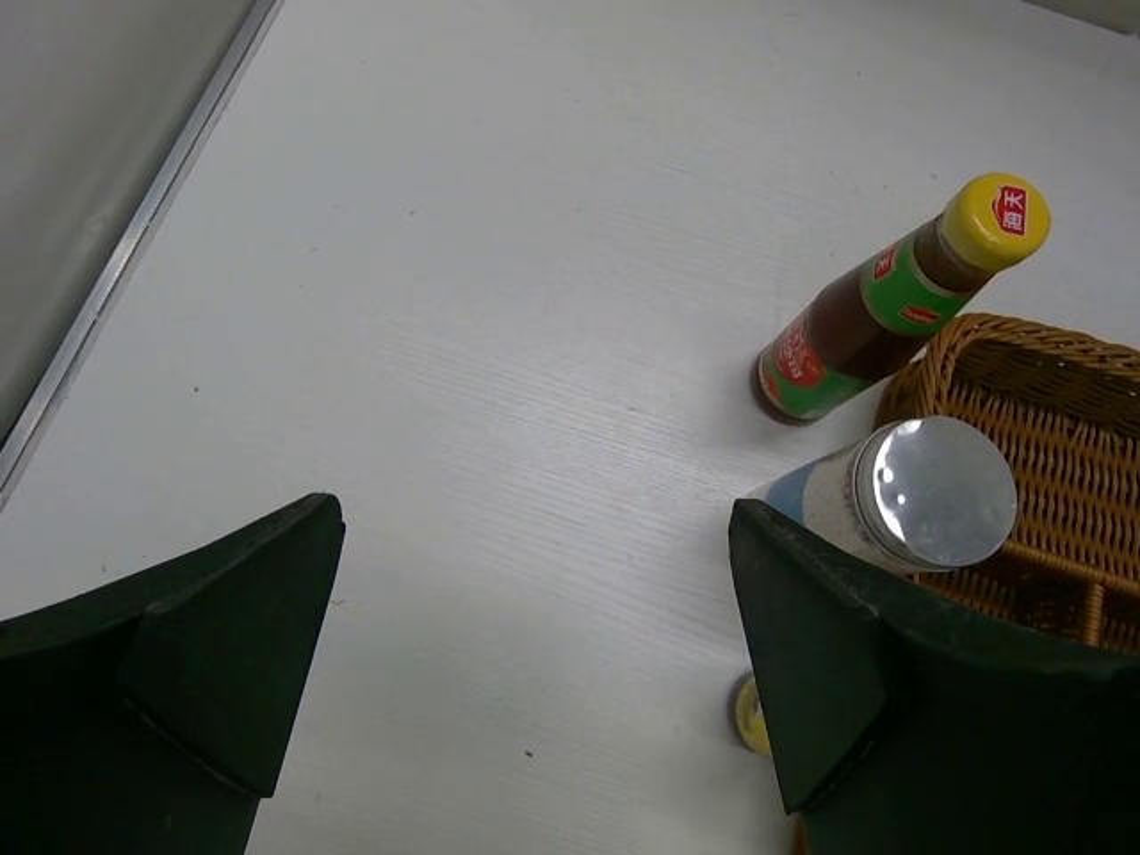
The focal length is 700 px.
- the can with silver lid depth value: 0.25 m
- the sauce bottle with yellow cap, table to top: 0.19 m
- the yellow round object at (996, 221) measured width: 0.03 m
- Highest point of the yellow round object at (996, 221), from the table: 0.19 m
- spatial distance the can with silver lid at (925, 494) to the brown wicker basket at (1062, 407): 0.24 m
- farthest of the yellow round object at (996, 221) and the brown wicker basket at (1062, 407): the brown wicker basket
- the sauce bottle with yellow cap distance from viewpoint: 0.30 m
